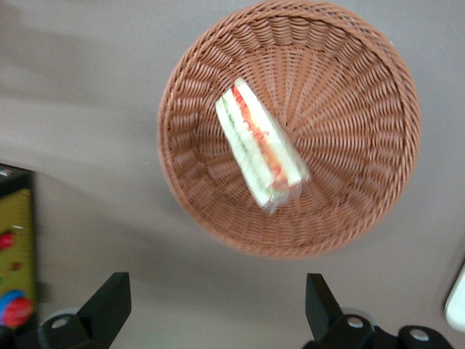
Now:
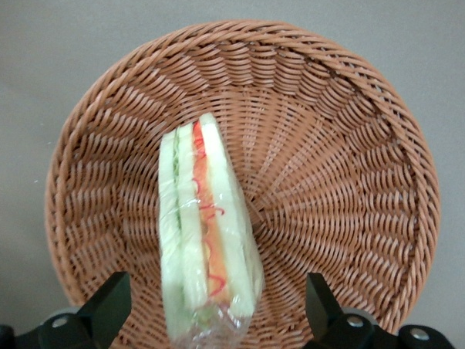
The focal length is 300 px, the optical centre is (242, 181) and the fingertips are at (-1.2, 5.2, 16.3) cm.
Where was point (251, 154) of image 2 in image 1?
[275, 94]
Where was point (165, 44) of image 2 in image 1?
[199, 44]
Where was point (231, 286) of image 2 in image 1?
[284, 168]
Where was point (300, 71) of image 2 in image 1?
[288, 26]
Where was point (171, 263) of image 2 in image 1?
[248, 170]
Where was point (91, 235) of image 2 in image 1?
[192, 182]
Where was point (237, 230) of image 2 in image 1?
[278, 140]
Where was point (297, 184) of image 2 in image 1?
[312, 103]
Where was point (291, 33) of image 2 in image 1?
[274, 5]
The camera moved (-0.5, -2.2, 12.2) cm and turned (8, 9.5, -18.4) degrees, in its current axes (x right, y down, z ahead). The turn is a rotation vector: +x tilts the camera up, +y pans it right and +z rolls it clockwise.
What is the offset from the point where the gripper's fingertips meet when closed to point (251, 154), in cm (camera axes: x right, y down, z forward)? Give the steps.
Match in image 1: (275, 94)
Lens distortion: small, but the parallax is too slight for a reliable depth
Estimated depth ≈ 25.6 cm
Right of the camera = (x - centre x) * depth / focal length = (251 - 242) * 25.6 / 300 = 0.8 cm
Down from the camera = (y - centre y) * depth / focal length = (154 - 181) * 25.6 / 300 = -2.3 cm
Offset = (right, down, depth) - fingertips = (0.8, -2.3, 25.6) - (-1.2, 5.2, 16.3) = (2.0, -7.5, 9.3) cm
Between the fingers? no
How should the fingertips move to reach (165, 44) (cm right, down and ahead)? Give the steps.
Match in image 1: (199, 44)
Lens distortion: small
Without the rotation = (199, 44) rotated by (-8, -9.5, 18.4) degrees = (190, 75)
Shift in y = 75 - 44 = 31 px
Pixels from centre = 75 - 181 = -106 px
Depth = (focal length * move down - pixels from centre * move ahead) / shift = (300 * (-2.2) - (-106) * 12.2) / 31 = (-660 - (-1293.2)) / 31 = 633.2 / 31 = 20.4 cm
Right of the camera = (x - centre x) * depth / focal length = (165 - 242) * 20.4 / 300 = -5.2 cm
Down from the camera = (y - centre y) * depth / focal length = (44 - 181) * 20.4 / 300 = -9.3 cm
Offset = (right, down, depth) - fingertips = (-5.2, -9.3, 20.4) - (-1.2, 5.2, 16.3) = (-4.0, -14.5, 4.1) cm
Between the fingers? no
